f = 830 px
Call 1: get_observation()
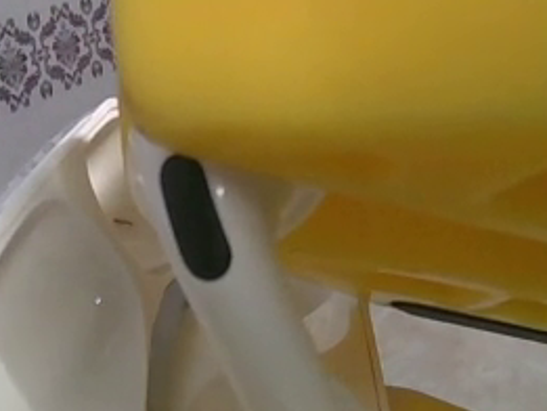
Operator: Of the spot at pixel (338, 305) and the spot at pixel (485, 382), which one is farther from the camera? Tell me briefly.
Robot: That's the spot at pixel (485, 382).
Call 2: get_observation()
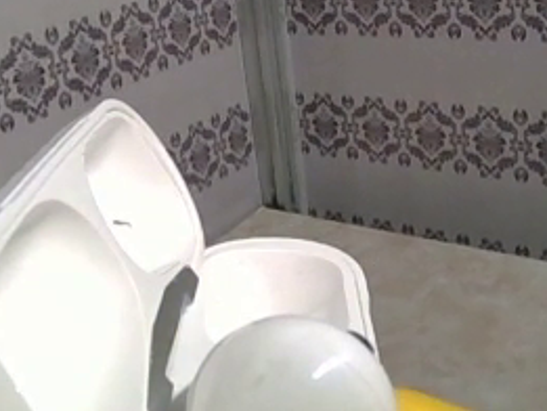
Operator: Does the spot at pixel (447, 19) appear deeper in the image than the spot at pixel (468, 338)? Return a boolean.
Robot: true
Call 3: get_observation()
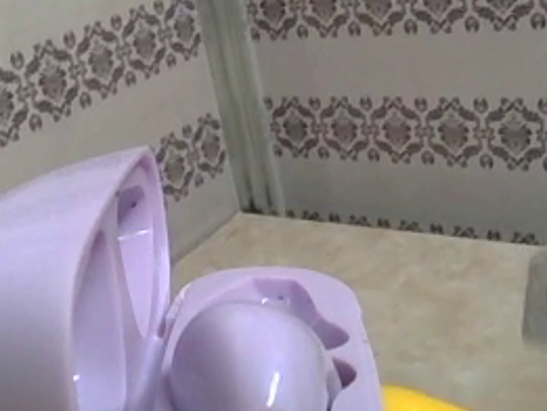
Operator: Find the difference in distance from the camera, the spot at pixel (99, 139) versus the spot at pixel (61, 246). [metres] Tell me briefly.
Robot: 0.694 m.
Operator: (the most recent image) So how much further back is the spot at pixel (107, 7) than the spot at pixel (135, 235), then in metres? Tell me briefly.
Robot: About 0.661 m further away.
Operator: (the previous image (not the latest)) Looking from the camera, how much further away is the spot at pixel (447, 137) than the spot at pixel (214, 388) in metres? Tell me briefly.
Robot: 0.721 m.
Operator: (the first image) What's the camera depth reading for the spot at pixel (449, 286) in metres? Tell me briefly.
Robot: I'd estimate 0.079 m.
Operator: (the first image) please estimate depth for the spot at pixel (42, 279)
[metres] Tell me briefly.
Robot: Maybe 0.066 m.
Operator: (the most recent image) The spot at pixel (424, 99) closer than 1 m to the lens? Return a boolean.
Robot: true
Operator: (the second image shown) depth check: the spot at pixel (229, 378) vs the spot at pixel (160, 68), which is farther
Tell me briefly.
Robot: The spot at pixel (160, 68) sits farther back.
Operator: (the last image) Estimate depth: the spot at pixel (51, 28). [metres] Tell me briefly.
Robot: Estimated at 0.702 m.
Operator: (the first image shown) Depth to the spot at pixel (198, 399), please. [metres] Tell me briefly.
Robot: Approximately 0.073 m.
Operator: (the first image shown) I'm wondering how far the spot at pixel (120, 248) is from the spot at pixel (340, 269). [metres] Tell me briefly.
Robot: I get 0.022 m.
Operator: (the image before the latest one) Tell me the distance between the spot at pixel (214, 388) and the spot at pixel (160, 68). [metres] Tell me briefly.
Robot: The distance is about 0.718 m.
